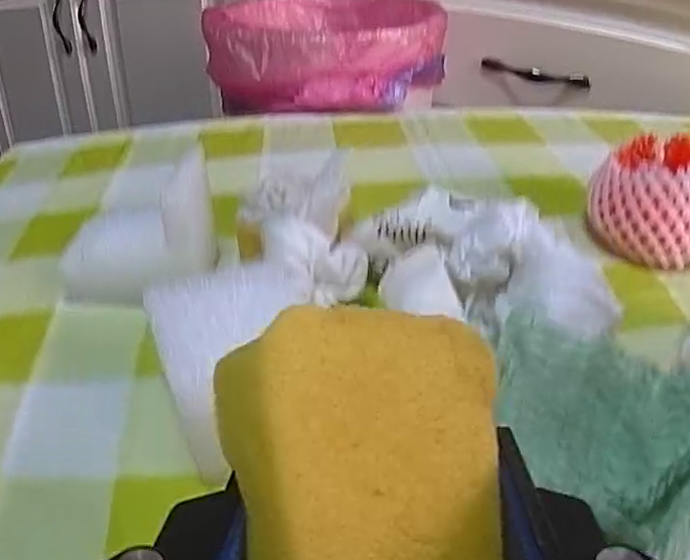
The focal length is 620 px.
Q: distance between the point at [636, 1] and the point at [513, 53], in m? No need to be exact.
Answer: 0.16 metres.
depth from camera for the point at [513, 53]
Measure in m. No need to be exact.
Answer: 0.67 metres.
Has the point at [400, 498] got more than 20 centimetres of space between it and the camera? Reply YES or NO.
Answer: NO.
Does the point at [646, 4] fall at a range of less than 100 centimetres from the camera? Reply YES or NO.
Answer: YES.
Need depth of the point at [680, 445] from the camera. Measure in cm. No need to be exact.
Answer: 19 centimetres.
